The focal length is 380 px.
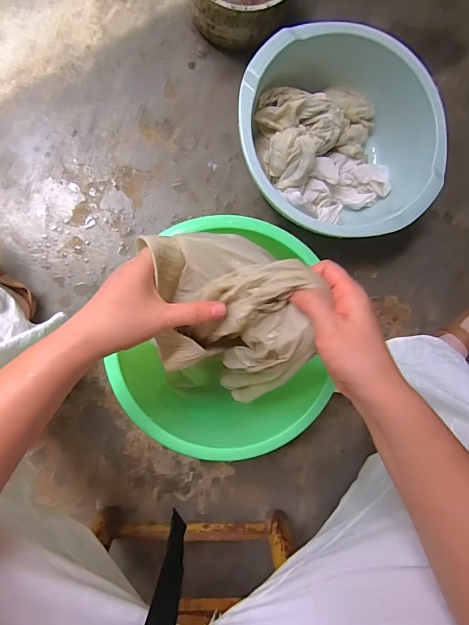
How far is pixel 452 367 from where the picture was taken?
58.4cm

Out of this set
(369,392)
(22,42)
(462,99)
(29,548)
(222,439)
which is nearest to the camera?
(369,392)

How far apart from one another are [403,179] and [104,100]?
0.593m

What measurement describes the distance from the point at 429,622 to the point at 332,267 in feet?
1.043

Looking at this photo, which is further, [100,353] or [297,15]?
[297,15]

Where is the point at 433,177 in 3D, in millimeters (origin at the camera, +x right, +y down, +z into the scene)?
(338, -229, 653)

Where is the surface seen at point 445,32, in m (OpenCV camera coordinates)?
(0.447, -0.593, 0.812)

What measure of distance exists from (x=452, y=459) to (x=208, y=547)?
2.098 ft

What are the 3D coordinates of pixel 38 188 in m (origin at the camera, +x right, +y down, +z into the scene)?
(-0.373, -0.236, 0.730)

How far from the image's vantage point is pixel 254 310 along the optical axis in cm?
33.9

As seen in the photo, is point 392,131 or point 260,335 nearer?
point 260,335

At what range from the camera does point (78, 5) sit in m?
0.734

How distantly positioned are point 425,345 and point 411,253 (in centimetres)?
24.6

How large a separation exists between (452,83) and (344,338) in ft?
2.663

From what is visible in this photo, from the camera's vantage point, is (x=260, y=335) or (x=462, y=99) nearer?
(x=260, y=335)

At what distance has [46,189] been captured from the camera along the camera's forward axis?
0.731m

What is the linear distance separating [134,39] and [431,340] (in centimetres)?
79.7

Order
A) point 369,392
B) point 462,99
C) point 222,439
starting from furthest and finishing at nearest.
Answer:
point 462,99 → point 222,439 → point 369,392

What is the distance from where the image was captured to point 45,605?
1.052ft

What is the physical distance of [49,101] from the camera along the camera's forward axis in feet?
2.403

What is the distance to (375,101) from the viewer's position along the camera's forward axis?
752mm

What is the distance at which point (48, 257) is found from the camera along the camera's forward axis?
0.736 meters

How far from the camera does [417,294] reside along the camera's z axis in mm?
817
